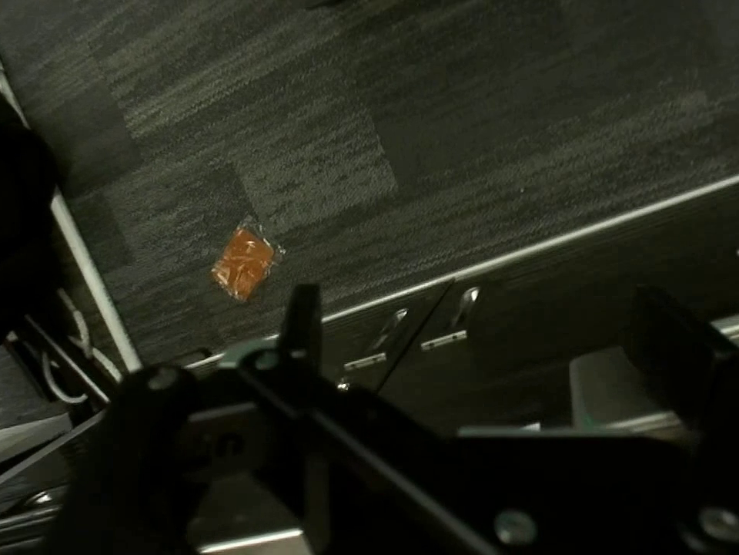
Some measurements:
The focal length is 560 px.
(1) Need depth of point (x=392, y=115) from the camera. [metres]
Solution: 1.077
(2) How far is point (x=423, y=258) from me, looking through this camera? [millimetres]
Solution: 1122
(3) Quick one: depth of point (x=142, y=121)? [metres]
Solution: 1.236
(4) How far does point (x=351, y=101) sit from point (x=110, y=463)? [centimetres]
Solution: 107.3
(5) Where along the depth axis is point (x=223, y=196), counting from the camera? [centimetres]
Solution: 121.9
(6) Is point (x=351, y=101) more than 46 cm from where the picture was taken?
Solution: yes
